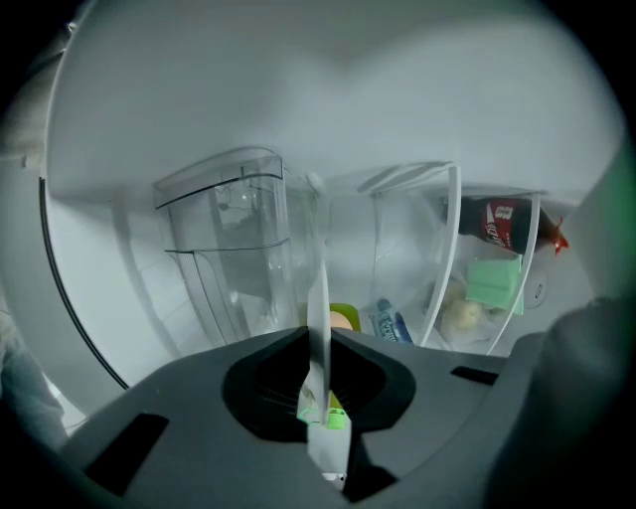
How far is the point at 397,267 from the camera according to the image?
1.380 feet

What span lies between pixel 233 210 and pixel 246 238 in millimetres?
24

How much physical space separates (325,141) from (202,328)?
0.266 m

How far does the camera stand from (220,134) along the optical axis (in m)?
0.062

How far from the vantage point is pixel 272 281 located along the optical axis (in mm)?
127

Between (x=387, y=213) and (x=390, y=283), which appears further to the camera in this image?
(x=390, y=283)

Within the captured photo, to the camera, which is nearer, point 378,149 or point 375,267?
point 378,149

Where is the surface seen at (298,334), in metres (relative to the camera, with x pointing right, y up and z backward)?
(-0.011, -0.054, -0.093)

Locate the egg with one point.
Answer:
[344,320]

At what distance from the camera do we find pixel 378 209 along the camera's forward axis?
0.378m

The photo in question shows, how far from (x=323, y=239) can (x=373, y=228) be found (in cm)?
14.2

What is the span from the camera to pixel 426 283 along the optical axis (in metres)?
0.423

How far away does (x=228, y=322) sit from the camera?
14.4cm

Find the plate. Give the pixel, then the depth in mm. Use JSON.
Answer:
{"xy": [318, 318], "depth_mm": 95}

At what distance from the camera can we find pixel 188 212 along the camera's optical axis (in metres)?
0.105

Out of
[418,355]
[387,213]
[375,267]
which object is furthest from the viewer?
[375,267]

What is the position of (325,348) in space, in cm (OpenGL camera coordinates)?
(0.6, -5.9, -8.4)

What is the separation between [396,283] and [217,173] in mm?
499

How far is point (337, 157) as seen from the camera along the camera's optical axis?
0.121m
